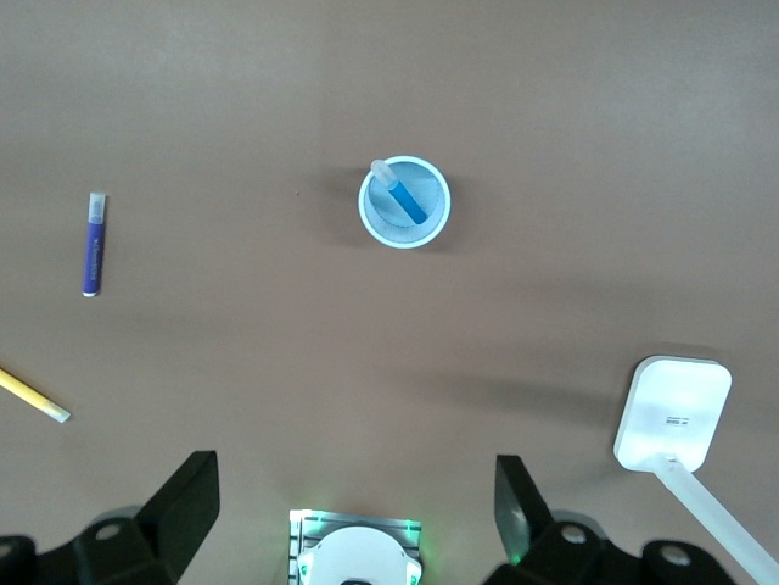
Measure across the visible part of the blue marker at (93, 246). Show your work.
Actual span ≈ 13.0 cm
Endpoints: (90, 297), (98, 193)
Span in the image = √((98 − 90)² + (297 − 193)²) = 104 px
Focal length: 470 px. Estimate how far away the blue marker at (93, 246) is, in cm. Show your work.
Depth = focal length × actual span ÷ span in the image = 470 × 13.0 ÷ 104 = 58.8 cm
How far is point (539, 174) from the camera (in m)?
0.543
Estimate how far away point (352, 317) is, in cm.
60.0
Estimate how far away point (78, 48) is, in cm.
51.4
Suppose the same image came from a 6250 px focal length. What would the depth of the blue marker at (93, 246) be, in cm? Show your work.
Depth = focal length × actual span ÷ span in the image = 6250 × 13.0 ÷ 104 = 781.2 cm
